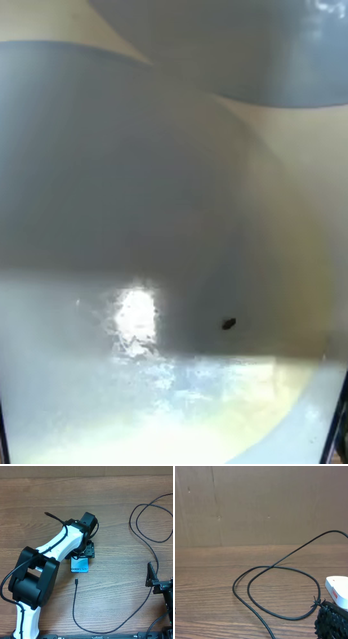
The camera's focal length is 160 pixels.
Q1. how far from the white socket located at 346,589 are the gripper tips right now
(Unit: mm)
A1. The straight-line distance between the gripper tips and the white socket located at 346,589 is 301 mm.

